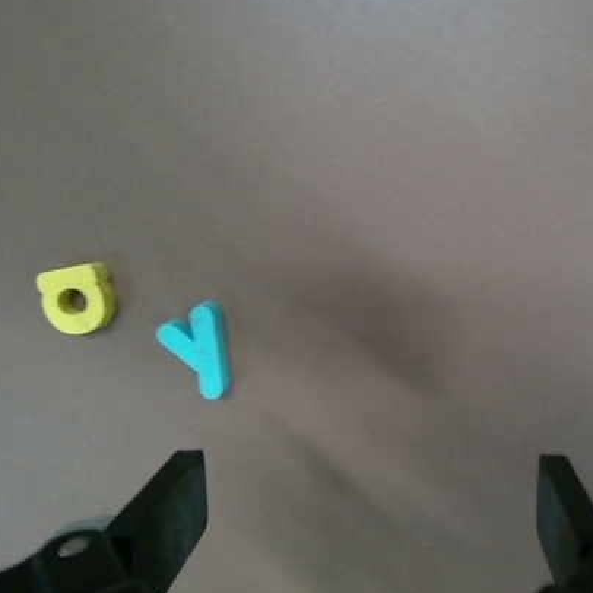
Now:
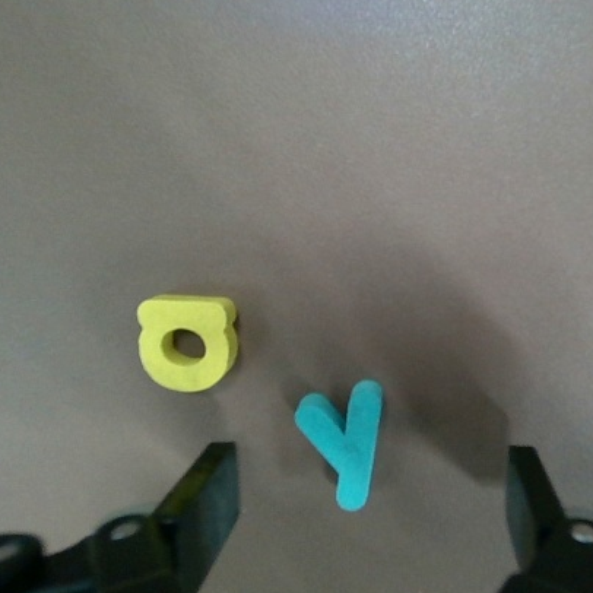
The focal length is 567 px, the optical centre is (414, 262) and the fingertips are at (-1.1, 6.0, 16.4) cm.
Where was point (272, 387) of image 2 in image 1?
[144, 321]
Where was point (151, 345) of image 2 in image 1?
[50, 305]
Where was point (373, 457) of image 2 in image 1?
[220, 355]
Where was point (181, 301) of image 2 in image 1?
[64, 268]
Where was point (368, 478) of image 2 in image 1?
[220, 371]
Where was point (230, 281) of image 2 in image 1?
[99, 249]
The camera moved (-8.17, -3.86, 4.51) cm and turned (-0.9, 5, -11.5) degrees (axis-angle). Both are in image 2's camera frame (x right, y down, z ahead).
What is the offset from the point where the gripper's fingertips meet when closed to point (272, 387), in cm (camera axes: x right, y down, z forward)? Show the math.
Same point in image 1: (144, 321)
Lens distortion: small
With the camera's turn undone = (144, 321) rotated by (0.9, -5, 11.5) degrees = (75, 252)
Shift in x = 75 - 272 = -197 px
Pixels from centre = 75 - 414 = -339 px
Depth = (focal length * move right - pixels from centre * move ahead) / shift = (567 * (-8.17) - (-339) * 4.51) / (-197) = (-4632.39 - (-1528.89)) / (-197) = -3103.5 / (-197) = 15.8 cm
Right of the camera = (x - centre x) * depth / focal length = (272 - 414) * 15.8 / 567 = -4.0 cm
Down from the camera = (y - centre y) * depth / focal length = (387 - 262) * 15.8 / 567 = 3.5 cm
Offset = (right, down, depth) - fingertips = (-4.0, 3.5, 15.8) - (-1.1, 6.0, 16.4) = (-2.9, -2.5, -0.6) cm
Would closing now pinch that exact spot? no
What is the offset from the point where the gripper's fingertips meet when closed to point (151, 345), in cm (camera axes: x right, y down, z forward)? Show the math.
Same point in image 1: (50, 305)
Lens distortion: small
With the camera's turn undone = (50, 305) rotated by (0.9, -5, 11.5) degrees = (-24, 215)
Shift in x = -24 - 151 = -175 px
Pixels from centre = -24 - 414 = -438 px
Depth = (focal length * move right - pixels from centre * move ahead) / shift = (567 * (-8.17) - (-438) * 4.51) / (-175) = (-4632.39 - (-1975.38)) / (-175) = -2657.01 / (-175) = 15.2 cm
Right of the camera = (x - centre x) * depth / focal length = (151 - 414) * 15.2 / 567 = -7.1 cm
Down from the camera = (y - centre y) * depth / focal length = (345 - 262) * 15.2 / 567 = 2.2 cm
Offset = (right, down, depth) - fingertips = (-7.1, 2.2, 15.2) - (-1.1, 6.0, 16.4) = (-6.0, -3.8, -1.2) cm
Would closing now pinch that exact spot? no
